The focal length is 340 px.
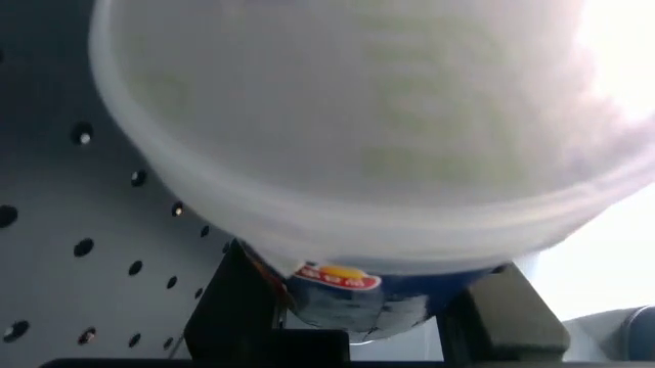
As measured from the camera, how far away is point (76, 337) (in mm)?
116

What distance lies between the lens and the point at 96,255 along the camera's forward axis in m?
0.111

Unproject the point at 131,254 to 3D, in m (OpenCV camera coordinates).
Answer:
(-0.071, 0.024, 0.125)

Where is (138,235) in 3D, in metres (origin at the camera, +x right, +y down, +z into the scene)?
(-0.068, 0.017, 0.125)

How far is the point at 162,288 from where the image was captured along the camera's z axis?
14.8 cm

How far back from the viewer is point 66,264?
0.102 m

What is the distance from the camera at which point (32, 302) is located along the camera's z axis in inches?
3.84

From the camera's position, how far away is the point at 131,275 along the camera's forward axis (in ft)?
0.422

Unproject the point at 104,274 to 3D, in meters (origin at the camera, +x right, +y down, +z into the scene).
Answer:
(-0.076, 0.029, 0.117)

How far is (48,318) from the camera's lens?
0.104 m

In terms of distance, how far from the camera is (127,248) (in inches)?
4.80

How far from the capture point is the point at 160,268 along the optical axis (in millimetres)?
143
